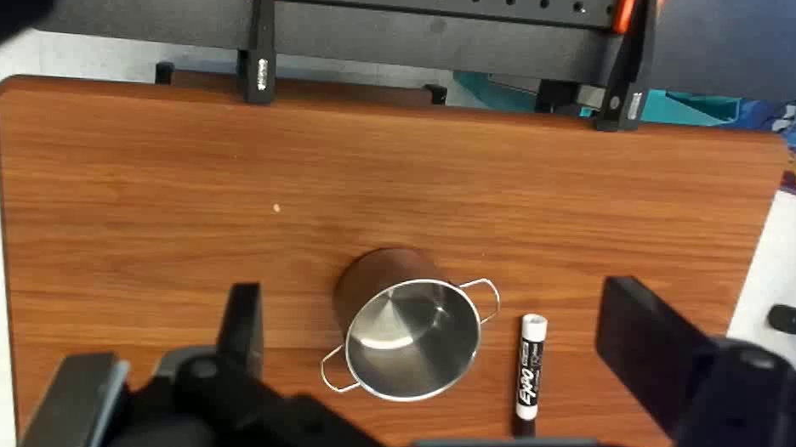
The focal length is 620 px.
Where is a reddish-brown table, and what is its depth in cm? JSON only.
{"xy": [139, 203], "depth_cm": 44.3}
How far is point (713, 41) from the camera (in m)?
0.466
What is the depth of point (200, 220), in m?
0.454
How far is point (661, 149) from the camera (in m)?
0.489
